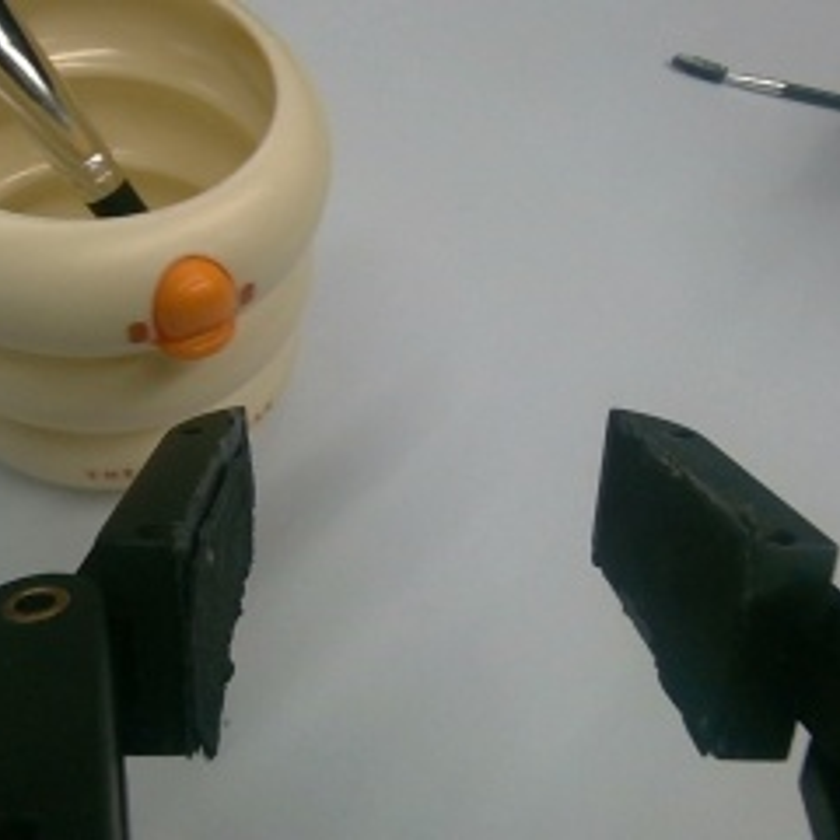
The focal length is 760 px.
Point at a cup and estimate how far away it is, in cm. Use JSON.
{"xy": [96, 327], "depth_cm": 13.8}
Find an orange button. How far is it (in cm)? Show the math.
Location: (197, 306)
Edge pixels: (155, 308), (236, 308)
Apparent size = 236 − 155 = 81 px
Actual size ≈ 1.5 cm
Depth = focal length × actual size / apparent size = 760 × 1.5 / 81 = 14.1 cm
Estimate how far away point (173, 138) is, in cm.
20.8
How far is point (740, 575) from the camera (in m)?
0.07
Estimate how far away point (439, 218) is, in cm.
28.6
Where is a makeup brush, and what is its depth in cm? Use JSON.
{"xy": [19, 71], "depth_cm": 15.7}
